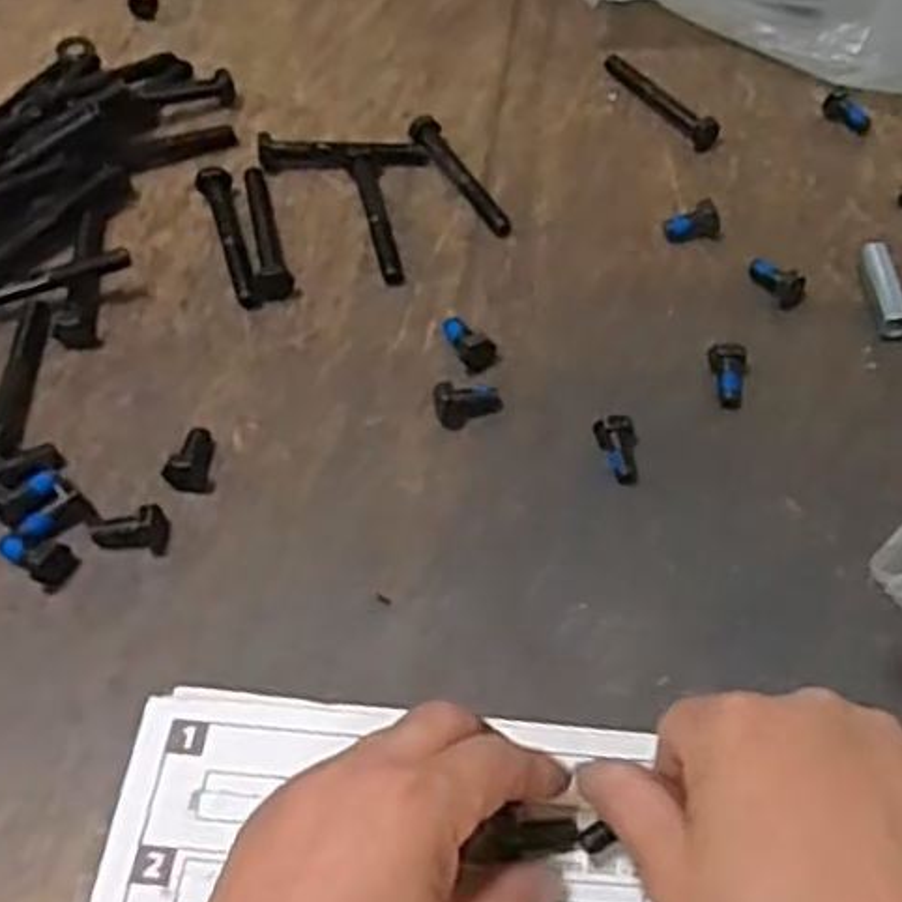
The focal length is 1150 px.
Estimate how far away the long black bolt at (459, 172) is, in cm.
56.2
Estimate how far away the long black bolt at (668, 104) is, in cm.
60.8
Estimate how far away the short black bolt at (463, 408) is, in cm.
48.7
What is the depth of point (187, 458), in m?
0.459
